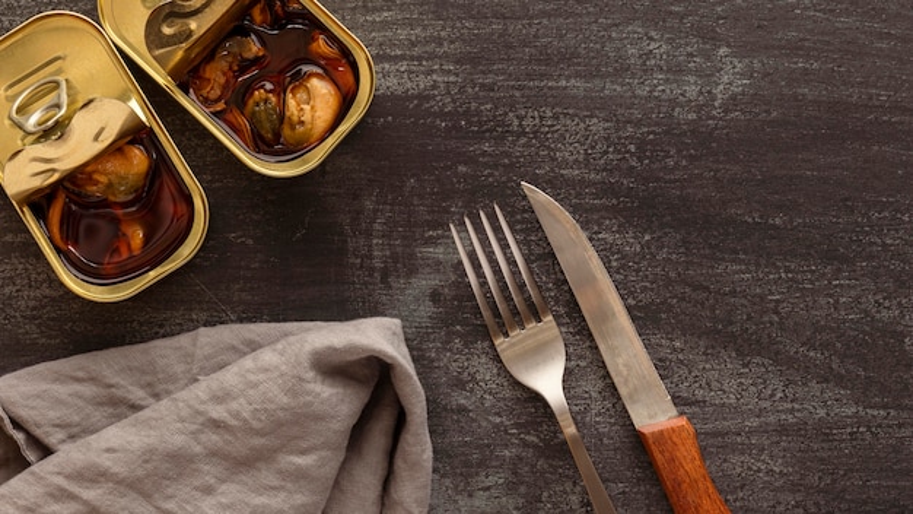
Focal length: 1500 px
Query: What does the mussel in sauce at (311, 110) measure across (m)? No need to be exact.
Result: Around 0.02 metres, I'd say.
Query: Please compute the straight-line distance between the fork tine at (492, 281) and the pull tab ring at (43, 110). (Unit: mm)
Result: 185 millimetres or so.
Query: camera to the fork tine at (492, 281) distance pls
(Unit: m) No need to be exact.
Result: Looks like 0.60 metres.
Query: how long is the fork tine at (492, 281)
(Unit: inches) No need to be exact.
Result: Maybe 2 inches.
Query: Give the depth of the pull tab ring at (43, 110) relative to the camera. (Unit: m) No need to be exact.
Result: About 0.56 metres from the camera.
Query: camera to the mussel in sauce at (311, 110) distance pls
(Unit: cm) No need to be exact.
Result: Roughly 56 centimetres.
